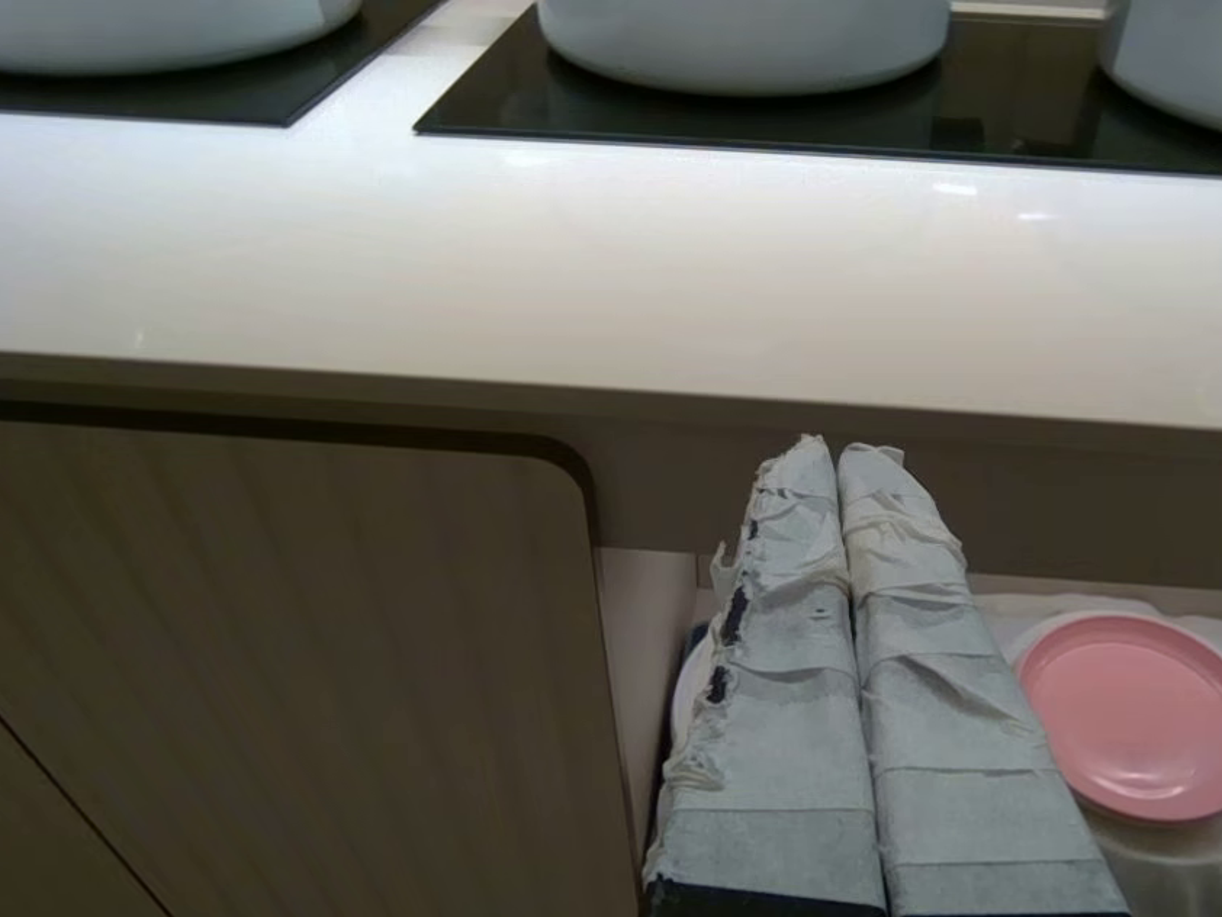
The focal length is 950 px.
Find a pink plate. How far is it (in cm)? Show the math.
Location: (1144, 701)
Edge pixels: (1106, 614), (1195, 820)
Apparent size = √((1195 − 1106)² + (820 − 614)²) = 224 px
Real size ≈ 19.4 cm
Distance from the camera = focal length × real size ÷ apparent size = 950 × 19.4 ÷ 224 = 82.3 cm
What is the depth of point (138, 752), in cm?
62.7
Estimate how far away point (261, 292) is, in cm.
46.2
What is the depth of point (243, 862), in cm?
71.9
